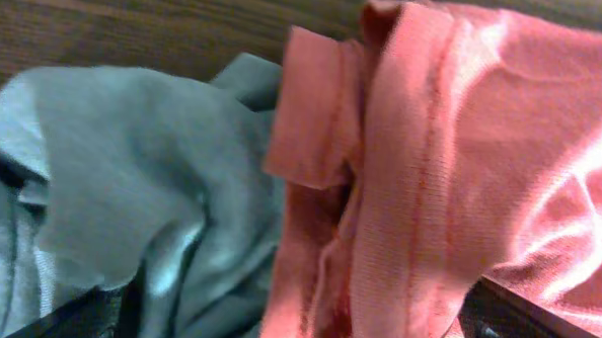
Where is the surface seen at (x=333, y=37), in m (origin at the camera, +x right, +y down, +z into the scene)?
(0.009, -0.037, 0.094)

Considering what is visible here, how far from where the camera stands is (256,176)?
82 mm

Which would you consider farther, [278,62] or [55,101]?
[278,62]

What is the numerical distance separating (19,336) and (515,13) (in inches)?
5.71

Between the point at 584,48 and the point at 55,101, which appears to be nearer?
the point at 55,101

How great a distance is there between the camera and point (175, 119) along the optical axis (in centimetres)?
7.6

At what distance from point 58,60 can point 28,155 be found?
0.03 m

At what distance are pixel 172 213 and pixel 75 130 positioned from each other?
0.089ft

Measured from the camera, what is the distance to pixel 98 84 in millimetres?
72

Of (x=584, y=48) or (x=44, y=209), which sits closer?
(x=44, y=209)

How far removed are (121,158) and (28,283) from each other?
0.122ft

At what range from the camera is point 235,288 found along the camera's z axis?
87 mm

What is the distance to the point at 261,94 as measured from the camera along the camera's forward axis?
88mm

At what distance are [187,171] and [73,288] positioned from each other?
1.50 inches

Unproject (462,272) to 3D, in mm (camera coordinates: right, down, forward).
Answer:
(36, 23, 73)

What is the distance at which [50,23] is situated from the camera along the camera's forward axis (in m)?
0.08

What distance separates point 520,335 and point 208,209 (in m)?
0.07

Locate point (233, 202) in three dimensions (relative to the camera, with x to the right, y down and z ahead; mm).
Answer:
(-17, 8, 81)

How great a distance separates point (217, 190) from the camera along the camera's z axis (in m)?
0.08

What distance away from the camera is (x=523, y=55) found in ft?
0.32

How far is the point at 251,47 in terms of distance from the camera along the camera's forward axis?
0.09 metres
